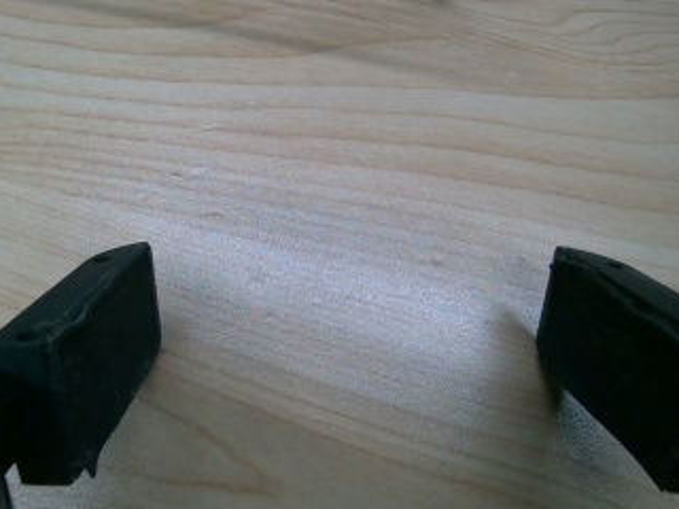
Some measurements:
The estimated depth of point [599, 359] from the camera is seventy-seven millimetres.
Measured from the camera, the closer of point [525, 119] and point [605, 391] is point [605, 391].
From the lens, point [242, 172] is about one hundred twenty millimetres away.
